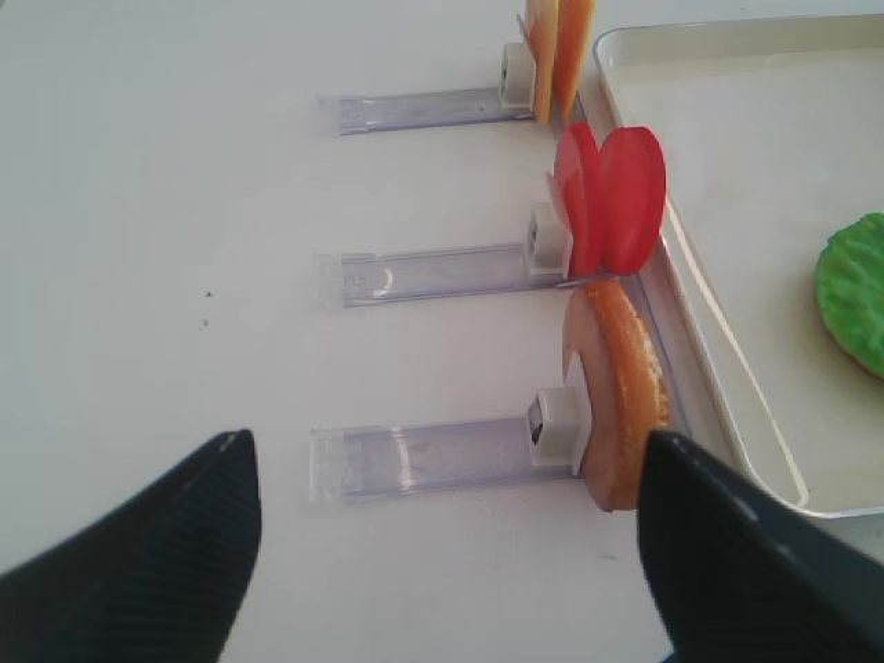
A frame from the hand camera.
Does the ray from the fingers go within 5 centimeters of the red tomato slice at column 630, row 165?
(1) Yes
(2) No
(2) No
What's the camera depth reading for the red tomato slice at column 630, row 165?
(1) 4.5 centimeters
(2) 17.4 centimeters
(3) 34.2 centimeters
(4) 8.8 centimeters
(3) 34.2 centimeters
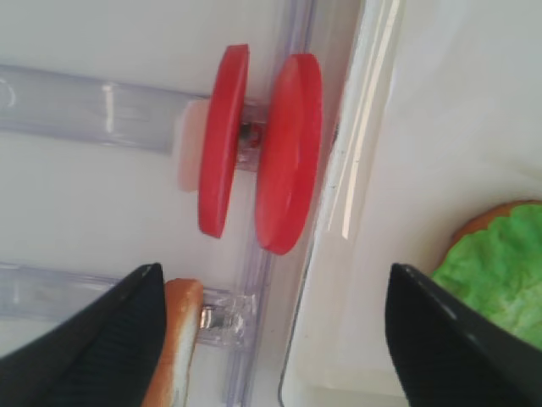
What's the camera depth reading for the green lettuce leaf?
(1) 47.0 centimeters
(2) 22.6 centimeters
(3) 10.8 centimeters
(2) 22.6 centimeters
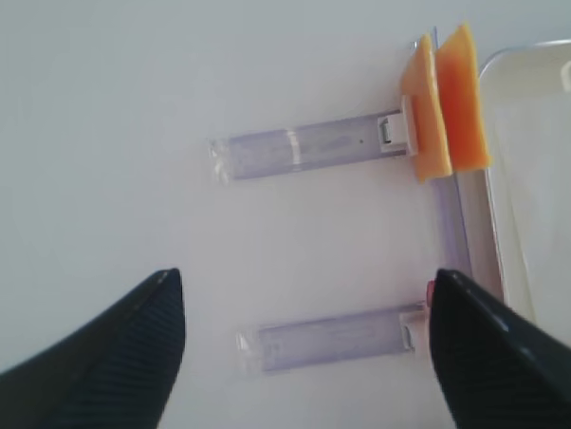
What's the camera depth reading for the slice at column 456, row 56?
(1) 9.5 centimeters
(2) 16.3 centimeters
(3) 27.8 centimeters
(3) 27.8 centimeters
